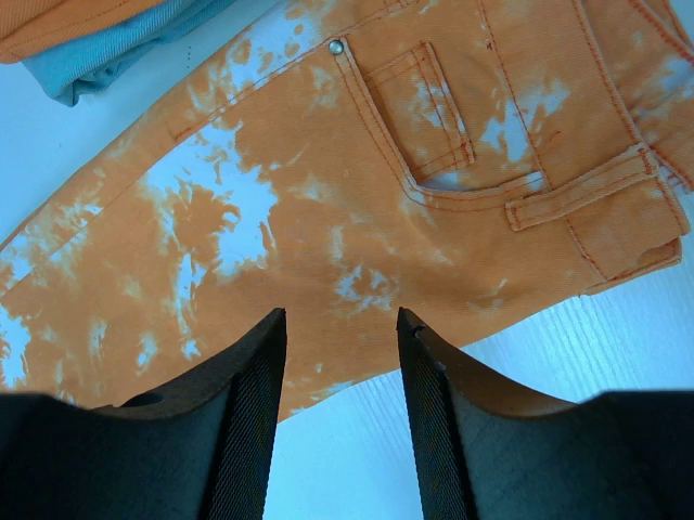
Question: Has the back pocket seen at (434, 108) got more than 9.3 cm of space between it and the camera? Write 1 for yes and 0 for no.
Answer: 1

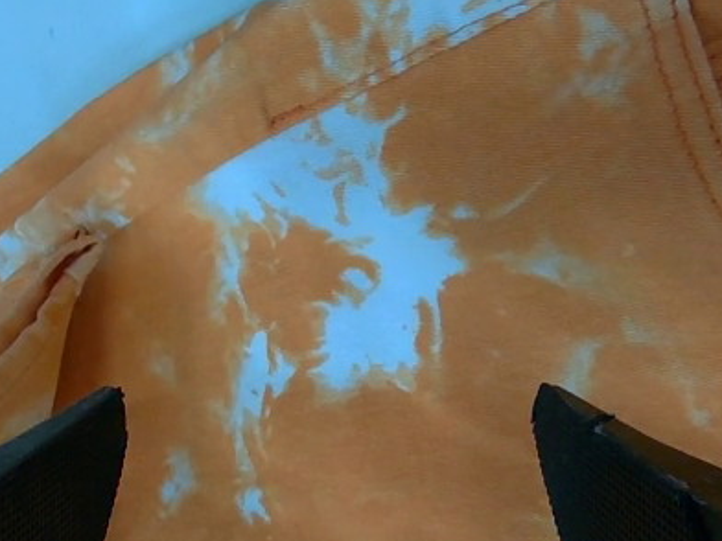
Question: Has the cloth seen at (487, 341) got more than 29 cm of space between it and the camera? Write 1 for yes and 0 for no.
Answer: 0

